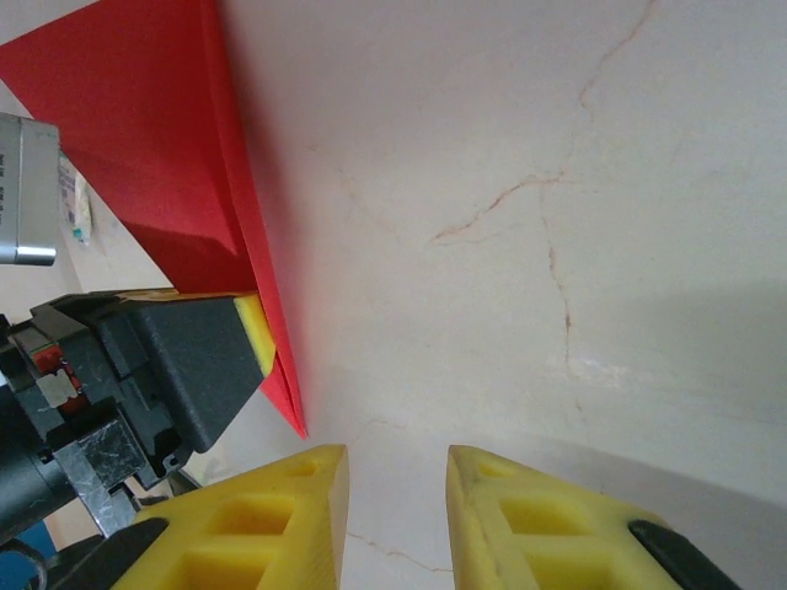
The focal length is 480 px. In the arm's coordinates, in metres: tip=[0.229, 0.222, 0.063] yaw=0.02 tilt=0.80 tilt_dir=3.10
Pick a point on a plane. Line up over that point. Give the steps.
Plane: pixel (148, 148)
Going straight down, the gripper lands at: (541, 366)
Error right in the picture ≈ -0.178 m
Error up in the picture ≈ 0.042 m
Picture right, in the arm's axes = (cos(yaw), sin(yaw)) = (cos(0.02), sin(0.02)) = (1.000, 0.020)
Picture up, in the arm's axes = (-sin(yaw), cos(yaw)) = (-0.020, 1.000)
Move = error right * picture right + error up * picture up = -0.178 * (1.000, 0.020) + 0.042 * (-0.020, 1.000) = (-0.179, 0.038) m
Goal = tip + move = (0.229, 0.222) + (-0.179, 0.038) = (0.050, 0.260) m
Distance to move = sqrt((-0.179)^2 + 0.038^2) = 0.183 m
Lined up to begin with (within 0.02 m)? 0.183 >= 0.02, so no
